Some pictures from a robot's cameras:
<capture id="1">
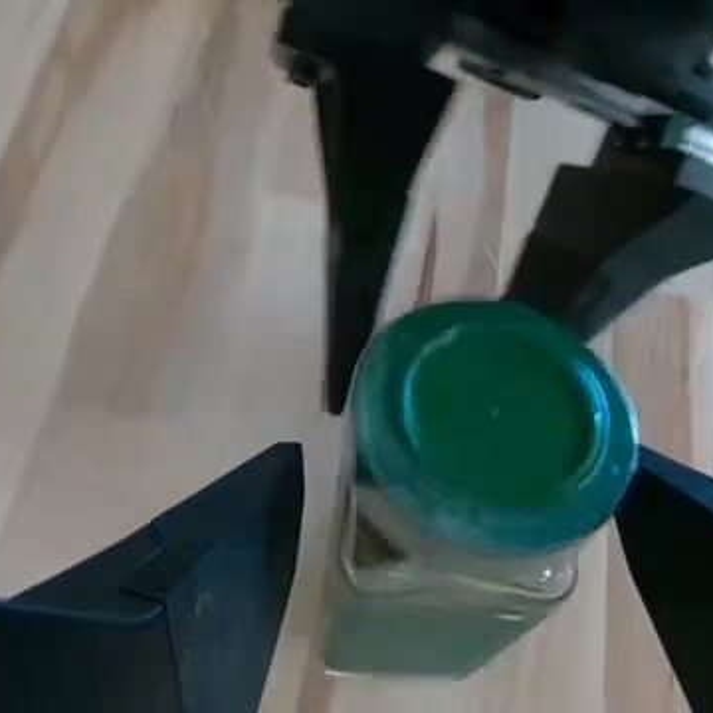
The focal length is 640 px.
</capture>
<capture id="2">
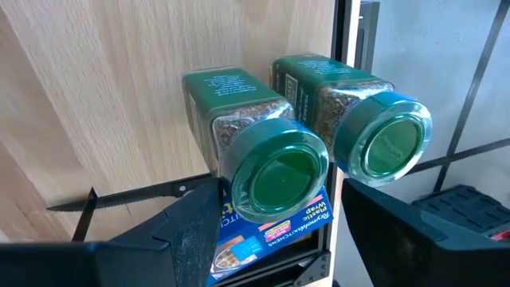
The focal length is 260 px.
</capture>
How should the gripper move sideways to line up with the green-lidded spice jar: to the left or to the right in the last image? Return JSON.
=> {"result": "right"}
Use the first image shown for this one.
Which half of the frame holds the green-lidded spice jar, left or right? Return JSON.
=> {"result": "right"}
